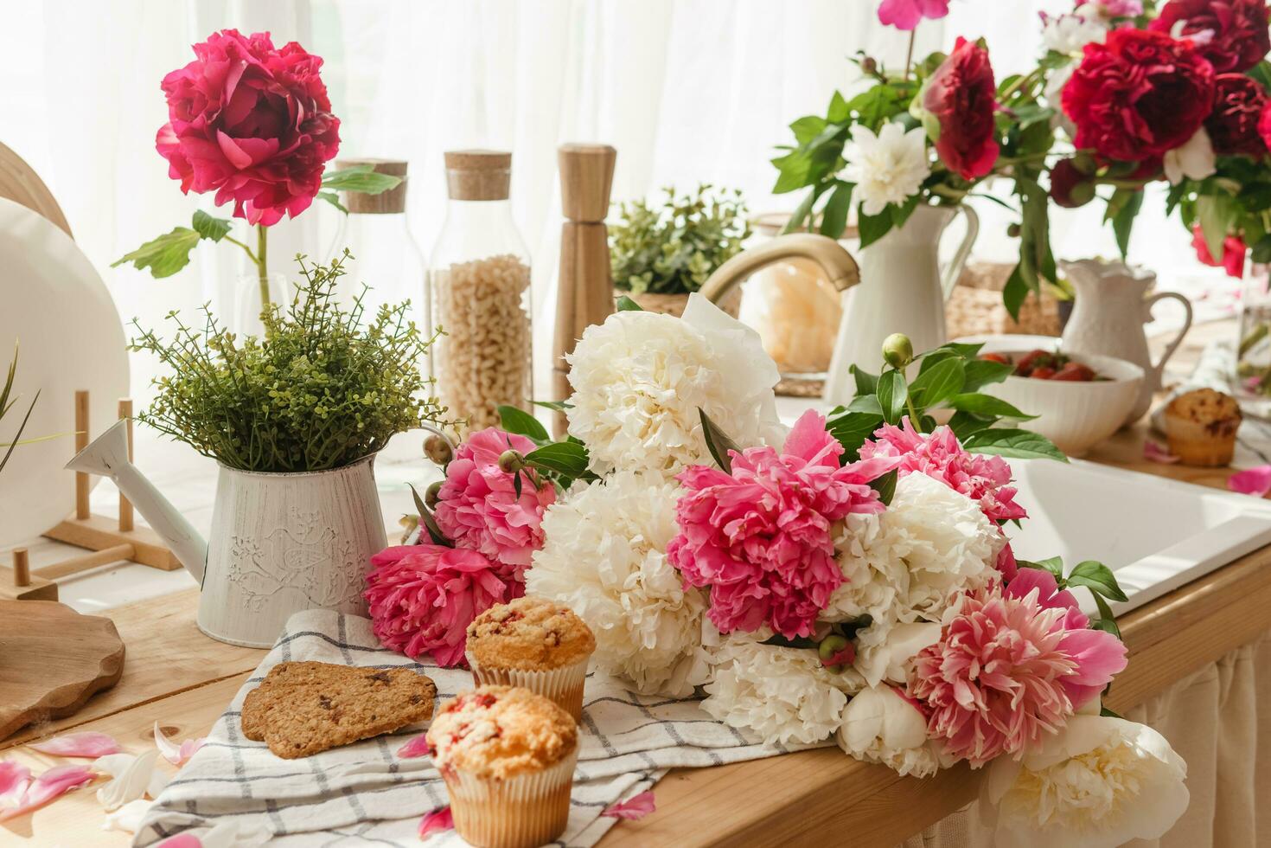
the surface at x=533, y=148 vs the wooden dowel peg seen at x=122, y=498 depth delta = 0.61m.
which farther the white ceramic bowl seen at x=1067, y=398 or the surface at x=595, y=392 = The white ceramic bowl seen at x=1067, y=398.
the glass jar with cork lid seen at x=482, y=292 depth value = 1.65m.
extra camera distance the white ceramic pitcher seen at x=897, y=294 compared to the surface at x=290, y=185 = 0.49m.
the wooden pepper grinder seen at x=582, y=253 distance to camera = 1.75m.
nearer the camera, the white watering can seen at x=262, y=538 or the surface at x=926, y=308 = The white watering can seen at x=262, y=538.
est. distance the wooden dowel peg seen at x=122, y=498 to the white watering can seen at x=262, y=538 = 0.26m.
